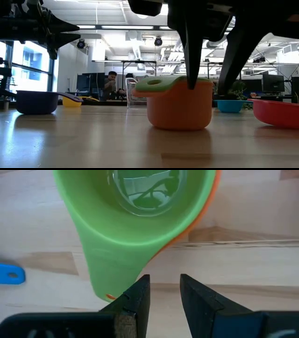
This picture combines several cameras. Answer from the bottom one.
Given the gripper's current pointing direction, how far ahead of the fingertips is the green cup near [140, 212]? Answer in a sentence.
Along the tool axis, the green cup near [140, 212] sits beyond the tool tip by 1.3 inches.

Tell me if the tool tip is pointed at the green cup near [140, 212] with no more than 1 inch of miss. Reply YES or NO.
NO

